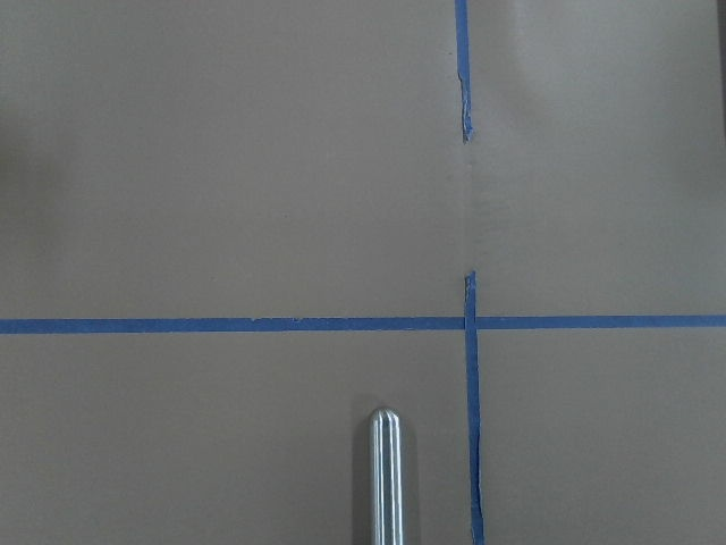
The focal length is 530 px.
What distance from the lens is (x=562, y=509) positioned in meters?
0.406

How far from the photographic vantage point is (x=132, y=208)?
14.99 inches

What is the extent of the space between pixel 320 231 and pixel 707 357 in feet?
1.111

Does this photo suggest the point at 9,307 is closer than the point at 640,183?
Yes

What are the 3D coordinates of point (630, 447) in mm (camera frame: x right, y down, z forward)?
(213, 138, 421)

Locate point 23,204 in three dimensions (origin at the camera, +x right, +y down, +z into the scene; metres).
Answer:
(-0.239, -0.050, 0.369)

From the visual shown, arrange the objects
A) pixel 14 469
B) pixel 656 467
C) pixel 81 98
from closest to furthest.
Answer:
pixel 14 469
pixel 81 98
pixel 656 467

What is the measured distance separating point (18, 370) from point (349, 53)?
335 millimetres

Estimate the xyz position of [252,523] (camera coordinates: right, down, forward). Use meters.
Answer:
(-0.078, 0.174, 0.370)

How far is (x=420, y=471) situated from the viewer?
15.46 inches

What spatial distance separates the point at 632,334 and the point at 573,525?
158 mm

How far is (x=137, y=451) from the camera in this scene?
0.364 meters

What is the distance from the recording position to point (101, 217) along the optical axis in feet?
1.236

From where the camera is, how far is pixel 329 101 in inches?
16.27

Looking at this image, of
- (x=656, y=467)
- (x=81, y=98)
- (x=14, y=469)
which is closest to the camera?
(x=14, y=469)

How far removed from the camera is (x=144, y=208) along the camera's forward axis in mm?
382

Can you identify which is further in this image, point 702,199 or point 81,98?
point 702,199

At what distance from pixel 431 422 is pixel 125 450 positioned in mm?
218

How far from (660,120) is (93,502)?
1.763ft

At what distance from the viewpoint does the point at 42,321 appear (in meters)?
0.363

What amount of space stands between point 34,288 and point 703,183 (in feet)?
1.773

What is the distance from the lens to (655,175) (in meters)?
0.452

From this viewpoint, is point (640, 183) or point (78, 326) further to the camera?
point (640, 183)
